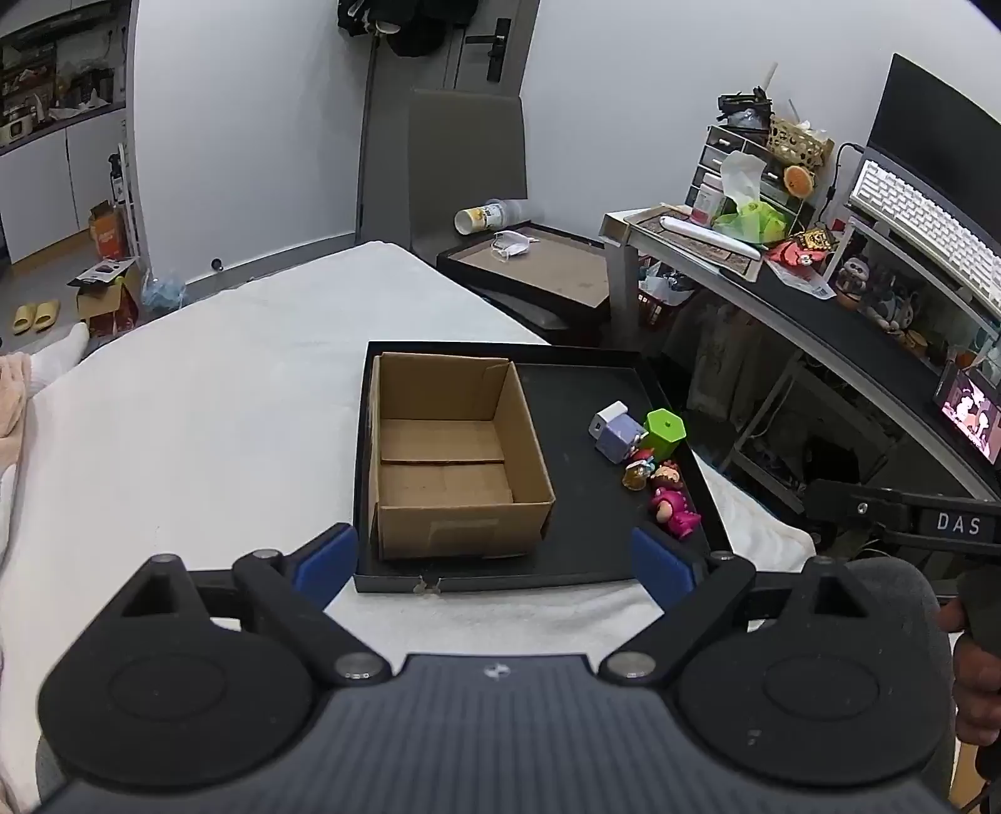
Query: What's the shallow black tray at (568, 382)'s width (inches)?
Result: roughly 12.0 inches
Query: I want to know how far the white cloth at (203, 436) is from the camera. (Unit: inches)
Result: The camera is 18.5 inches from the white cloth at (203, 436).
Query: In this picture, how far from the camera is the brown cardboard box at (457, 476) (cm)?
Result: Somewhere near 48.4 centimetres.
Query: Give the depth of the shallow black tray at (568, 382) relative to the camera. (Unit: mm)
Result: Looks like 634 millimetres.
